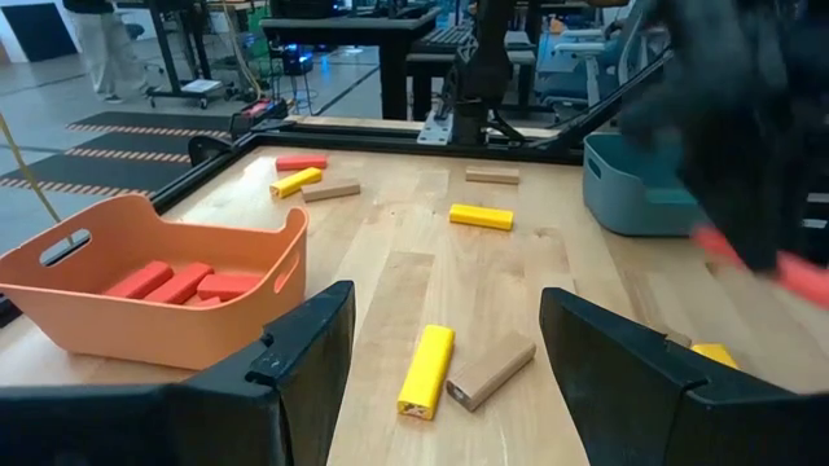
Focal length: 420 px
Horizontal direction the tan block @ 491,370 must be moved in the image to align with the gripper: left.
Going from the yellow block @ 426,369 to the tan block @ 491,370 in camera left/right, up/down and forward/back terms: 47 mm to the right, 1 mm down and 1 mm back.
